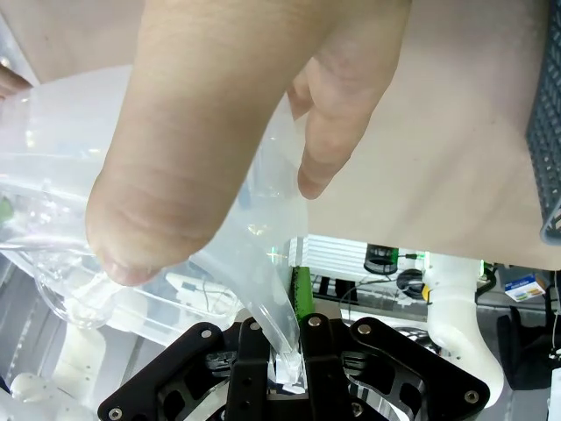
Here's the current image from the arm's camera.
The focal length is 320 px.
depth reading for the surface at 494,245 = 448 mm
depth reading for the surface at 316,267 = 1010 mm
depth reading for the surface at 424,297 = 843 mm
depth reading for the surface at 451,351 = 526 mm
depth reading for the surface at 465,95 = 268 mm
